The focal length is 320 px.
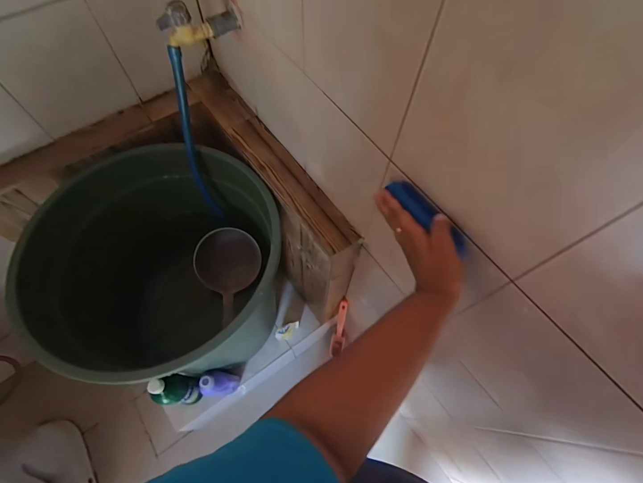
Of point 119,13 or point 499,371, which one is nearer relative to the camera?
point 119,13

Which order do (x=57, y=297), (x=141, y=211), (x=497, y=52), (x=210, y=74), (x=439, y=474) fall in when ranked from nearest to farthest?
1. (x=497, y=52)
2. (x=57, y=297)
3. (x=210, y=74)
4. (x=141, y=211)
5. (x=439, y=474)

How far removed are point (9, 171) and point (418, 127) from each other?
30.87 inches

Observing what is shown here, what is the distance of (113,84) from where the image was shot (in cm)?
67.6

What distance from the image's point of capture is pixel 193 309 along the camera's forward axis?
3.720ft

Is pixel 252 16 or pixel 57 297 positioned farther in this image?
pixel 57 297

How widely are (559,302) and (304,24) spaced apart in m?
0.44

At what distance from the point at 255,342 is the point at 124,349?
40.2 centimetres

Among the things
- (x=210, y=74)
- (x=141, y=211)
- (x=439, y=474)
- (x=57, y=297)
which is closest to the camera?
(x=57, y=297)

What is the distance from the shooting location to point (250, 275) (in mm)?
827

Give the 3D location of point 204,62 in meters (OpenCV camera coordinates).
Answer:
(-0.288, -0.440, 0.791)

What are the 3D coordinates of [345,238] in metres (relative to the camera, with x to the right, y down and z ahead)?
(0.045, -0.005, 0.609)

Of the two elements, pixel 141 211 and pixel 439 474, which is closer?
pixel 141 211

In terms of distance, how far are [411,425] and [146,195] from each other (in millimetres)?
1143

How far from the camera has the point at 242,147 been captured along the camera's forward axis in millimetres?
723

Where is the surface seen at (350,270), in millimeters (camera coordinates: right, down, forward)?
(69, 69, 764)

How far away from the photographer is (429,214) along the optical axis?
1.241 ft

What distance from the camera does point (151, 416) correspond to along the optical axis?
1160mm

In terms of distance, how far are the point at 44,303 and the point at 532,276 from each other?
0.81 m

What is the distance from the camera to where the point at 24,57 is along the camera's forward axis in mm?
498

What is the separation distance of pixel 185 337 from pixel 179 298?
5.70 inches

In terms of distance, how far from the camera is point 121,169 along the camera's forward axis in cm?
85.9

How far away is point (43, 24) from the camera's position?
0.51 meters
